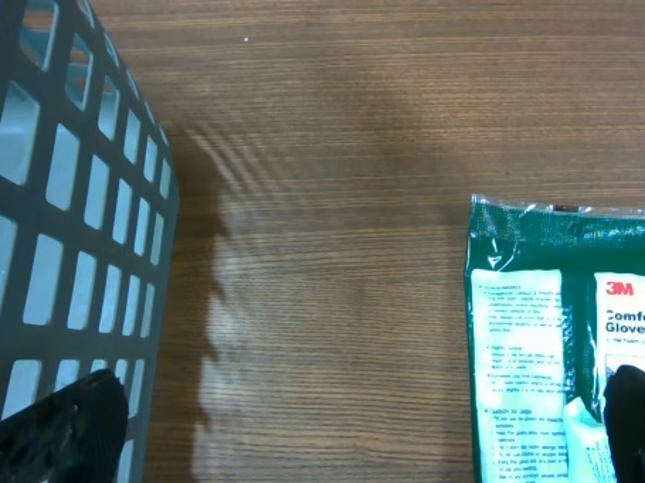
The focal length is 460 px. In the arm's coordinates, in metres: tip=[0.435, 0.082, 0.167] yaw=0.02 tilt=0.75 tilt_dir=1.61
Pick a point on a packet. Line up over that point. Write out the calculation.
Packet: pixel (579, 282)
Spot straight below the gripper: (370, 379)
Gap right in the image ≈ 0.122 m
Gap up in the image ≈ 0.055 m
Image right, in the arm's axes = (cos(yaw), sin(yaw)) = (cos(0.02), sin(0.02)) = (1.000, 0.020)
Image up, in the arm's axes = (-sin(yaw), cos(yaw)) = (-0.020, 1.000)
Move = gap right × image right + gap up × image up = 0.122 × (1.000, 0.020) + 0.055 × (-0.020, 1.000) = (0.121, 0.057) m
Target = tip + move = (0.435, 0.082) + (0.121, 0.057) = (0.556, 0.139) m
Length of the move = √(0.121² + 0.057²) = 0.134 m
Lined up already (within 0.02 m)? 0.134 ≥ 0.02, so no
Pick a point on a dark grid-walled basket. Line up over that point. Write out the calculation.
Dark grid-walled basket: pixel (46, 197)
Spot straight below the gripper: (370, 379)
Gap right in the image ≈ -0.101 m
Gap up in the image ≈ 0.056 m
Image right, in the arm's axes = (cos(yaw), sin(yaw)) = (cos(0.02), sin(0.02)) = (1.000, 0.020)
Image up, in the arm's axes = (-sin(yaw), cos(yaw)) = (-0.020, 1.000)
Move = gap right × image right + gap up × image up = -0.101 × (1.000, 0.020) + 0.056 × (-0.020, 1.000) = (-0.102, 0.054) m
Target = tip + move = (0.435, 0.082) + (-0.102, 0.054) = (0.333, 0.136) m
Length of the move = √((-0.102)² + 0.054²) = 0.115 m
Lined up already (within 0.02 m)? 0.115 ≥ 0.02, so no
